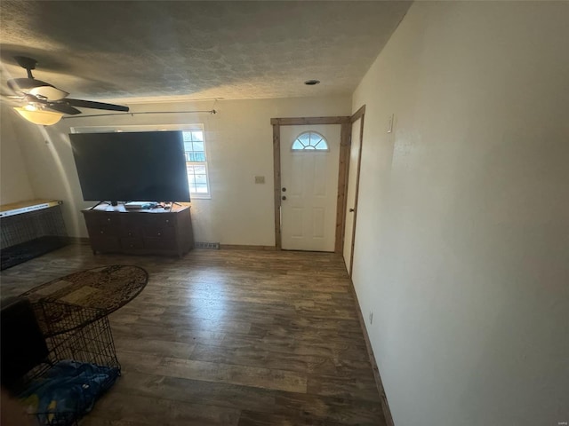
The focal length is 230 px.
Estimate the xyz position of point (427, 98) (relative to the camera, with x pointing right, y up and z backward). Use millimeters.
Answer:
(656, 525, -1063)

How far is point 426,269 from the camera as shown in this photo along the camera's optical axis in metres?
1.05

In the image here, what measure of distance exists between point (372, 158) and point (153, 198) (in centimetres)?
325

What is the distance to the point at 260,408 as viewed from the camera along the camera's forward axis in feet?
5.04

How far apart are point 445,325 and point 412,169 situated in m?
0.74

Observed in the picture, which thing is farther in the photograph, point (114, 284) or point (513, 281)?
point (114, 284)

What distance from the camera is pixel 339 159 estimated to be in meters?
3.40

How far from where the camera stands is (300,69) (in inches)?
84.1

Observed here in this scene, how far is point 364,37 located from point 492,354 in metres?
1.79

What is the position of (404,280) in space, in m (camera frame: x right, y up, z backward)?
(0.66, -0.37, -1.27)

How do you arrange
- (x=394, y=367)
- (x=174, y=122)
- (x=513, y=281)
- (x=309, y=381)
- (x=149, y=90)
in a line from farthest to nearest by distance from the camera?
(x=174, y=122), (x=149, y=90), (x=309, y=381), (x=394, y=367), (x=513, y=281)

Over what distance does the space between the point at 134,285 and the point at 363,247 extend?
9.34 feet

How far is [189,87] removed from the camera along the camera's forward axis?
2.71m

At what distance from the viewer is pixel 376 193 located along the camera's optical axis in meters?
1.90

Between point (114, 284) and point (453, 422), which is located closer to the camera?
point (453, 422)

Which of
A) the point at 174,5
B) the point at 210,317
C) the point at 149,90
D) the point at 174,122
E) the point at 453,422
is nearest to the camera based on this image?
the point at 453,422

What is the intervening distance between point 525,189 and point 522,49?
0.34m

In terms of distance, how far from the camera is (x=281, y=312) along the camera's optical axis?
7.98 ft

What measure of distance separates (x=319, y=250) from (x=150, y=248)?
2.73 meters

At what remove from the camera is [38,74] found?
2248 millimetres

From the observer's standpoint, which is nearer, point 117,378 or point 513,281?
point 513,281

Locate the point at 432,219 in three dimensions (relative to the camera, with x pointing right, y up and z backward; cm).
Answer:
(64, -3, -100)

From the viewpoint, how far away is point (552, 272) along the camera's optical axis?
1.59 feet
